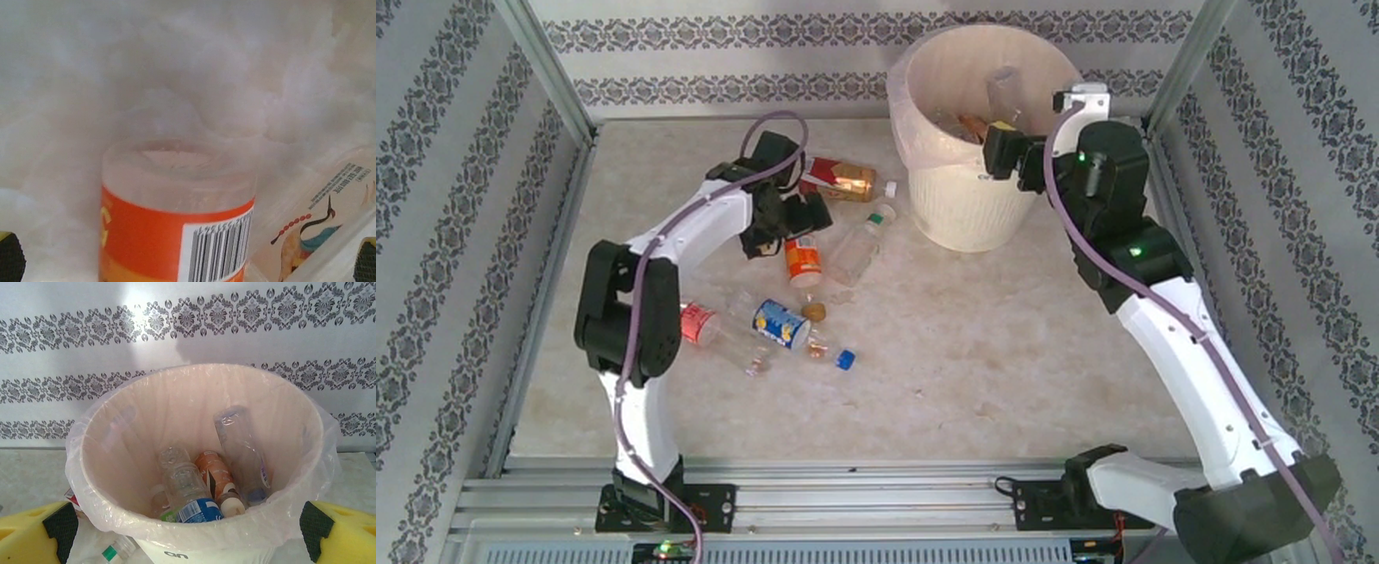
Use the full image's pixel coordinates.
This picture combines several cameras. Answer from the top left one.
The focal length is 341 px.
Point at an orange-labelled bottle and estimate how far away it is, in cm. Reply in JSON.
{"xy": [175, 264], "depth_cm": 10.6}
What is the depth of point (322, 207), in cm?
16.2
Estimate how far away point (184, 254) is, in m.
0.11
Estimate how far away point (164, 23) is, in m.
0.15
